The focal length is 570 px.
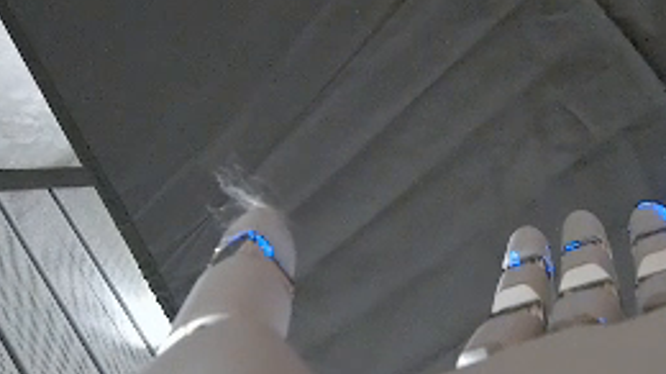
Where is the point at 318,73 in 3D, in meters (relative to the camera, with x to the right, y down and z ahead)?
(-0.014, -0.153, 0.836)

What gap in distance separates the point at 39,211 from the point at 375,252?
1540 millimetres

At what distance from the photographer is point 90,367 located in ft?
5.675

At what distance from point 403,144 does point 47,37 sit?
733 mm

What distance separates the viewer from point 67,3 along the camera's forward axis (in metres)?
1.097

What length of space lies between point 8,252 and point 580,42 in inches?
67.32

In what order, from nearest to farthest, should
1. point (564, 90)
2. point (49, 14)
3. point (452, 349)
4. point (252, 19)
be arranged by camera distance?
point (564, 90)
point (452, 349)
point (252, 19)
point (49, 14)

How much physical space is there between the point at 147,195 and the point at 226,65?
0.822 ft

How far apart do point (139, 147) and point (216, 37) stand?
8.84 inches

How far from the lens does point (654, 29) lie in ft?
1.984

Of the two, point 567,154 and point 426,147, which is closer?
point 567,154

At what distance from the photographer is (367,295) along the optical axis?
0.815 m

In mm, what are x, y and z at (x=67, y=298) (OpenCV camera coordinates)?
(-771, 306, 1841)

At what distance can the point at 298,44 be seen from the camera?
851 millimetres

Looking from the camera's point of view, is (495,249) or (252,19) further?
(252,19)

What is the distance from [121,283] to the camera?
203.6 centimetres

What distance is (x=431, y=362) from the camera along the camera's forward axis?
0.763 metres

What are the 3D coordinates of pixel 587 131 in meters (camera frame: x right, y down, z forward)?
(0.312, -0.062, 0.651)

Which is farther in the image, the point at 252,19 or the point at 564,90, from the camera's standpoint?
the point at 252,19

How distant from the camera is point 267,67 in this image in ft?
2.880

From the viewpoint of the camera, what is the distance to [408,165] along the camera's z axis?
77.9 cm

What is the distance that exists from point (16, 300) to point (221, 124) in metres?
1.111

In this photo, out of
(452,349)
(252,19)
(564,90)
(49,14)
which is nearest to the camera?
(564,90)
